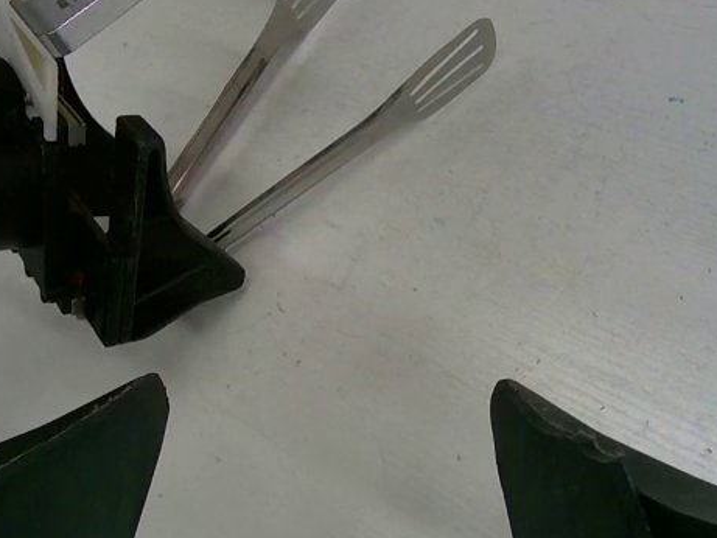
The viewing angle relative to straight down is 26 degrees.
